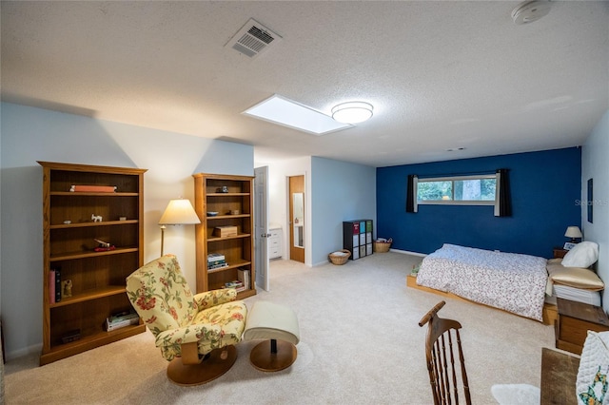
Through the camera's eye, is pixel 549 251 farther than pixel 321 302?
Yes

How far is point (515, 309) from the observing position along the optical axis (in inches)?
120

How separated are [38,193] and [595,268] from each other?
633 centimetres

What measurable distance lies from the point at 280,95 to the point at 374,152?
311 centimetres

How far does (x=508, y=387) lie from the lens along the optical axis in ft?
6.18

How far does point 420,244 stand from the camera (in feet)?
20.4

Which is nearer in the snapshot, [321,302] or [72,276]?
[72,276]

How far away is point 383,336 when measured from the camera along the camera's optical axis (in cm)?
262

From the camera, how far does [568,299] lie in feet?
8.96

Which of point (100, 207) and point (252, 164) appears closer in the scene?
point (100, 207)

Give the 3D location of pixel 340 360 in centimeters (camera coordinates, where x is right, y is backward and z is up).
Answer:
(33, -223, -145)

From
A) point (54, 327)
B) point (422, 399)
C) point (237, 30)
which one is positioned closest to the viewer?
point (237, 30)

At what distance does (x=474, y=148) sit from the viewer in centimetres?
441

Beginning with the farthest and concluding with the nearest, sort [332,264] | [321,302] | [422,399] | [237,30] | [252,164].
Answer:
[332,264] > [252,164] > [321,302] > [422,399] > [237,30]

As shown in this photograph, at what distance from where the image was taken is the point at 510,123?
292cm

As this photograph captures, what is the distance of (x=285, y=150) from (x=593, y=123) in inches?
163

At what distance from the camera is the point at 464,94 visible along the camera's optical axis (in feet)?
6.96

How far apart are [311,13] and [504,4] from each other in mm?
904

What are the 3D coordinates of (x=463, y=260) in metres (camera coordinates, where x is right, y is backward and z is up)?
(2.43, -3.71, -0.89)

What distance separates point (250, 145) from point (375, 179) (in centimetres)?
423

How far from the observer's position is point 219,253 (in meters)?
3.73

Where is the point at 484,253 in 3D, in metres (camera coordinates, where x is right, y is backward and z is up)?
(3.16, -4.26, -0.89)

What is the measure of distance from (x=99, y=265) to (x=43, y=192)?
3.12 feet
